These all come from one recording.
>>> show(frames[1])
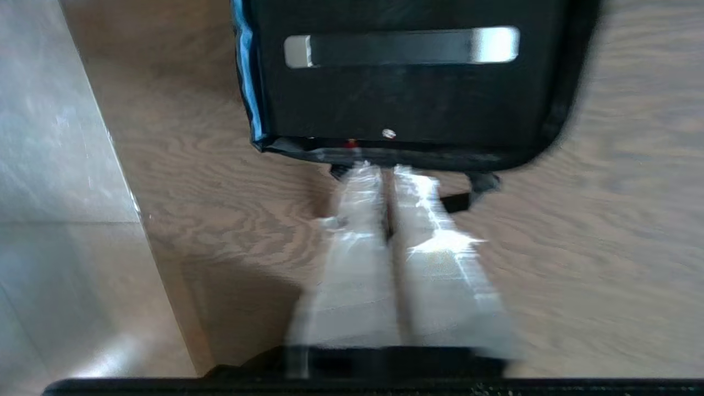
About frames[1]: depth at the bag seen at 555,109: 28.0 cm.
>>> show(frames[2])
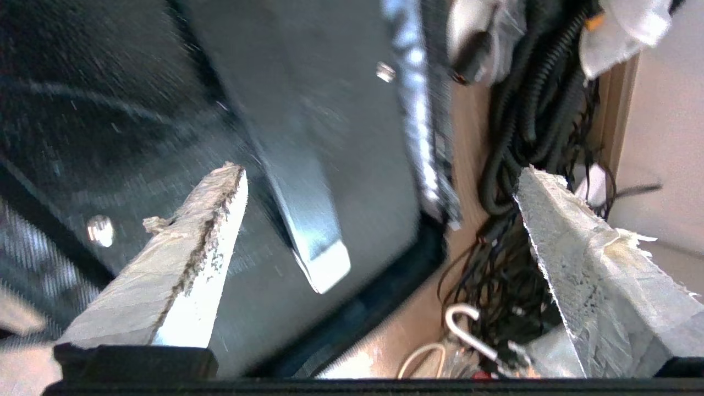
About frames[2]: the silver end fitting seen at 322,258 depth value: 19.9 cm.
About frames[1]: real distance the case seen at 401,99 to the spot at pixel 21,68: 77.5 cm.
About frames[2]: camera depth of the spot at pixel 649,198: 78.5 cm.
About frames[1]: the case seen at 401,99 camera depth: 31.9 cm.
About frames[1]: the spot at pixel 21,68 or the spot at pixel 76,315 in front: The spot at pixel 21,68.
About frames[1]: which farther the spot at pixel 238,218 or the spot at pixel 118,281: The spot at pixel 118,281.
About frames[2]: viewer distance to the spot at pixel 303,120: 15.8 cm.
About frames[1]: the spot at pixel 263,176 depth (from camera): 57.7 cm.
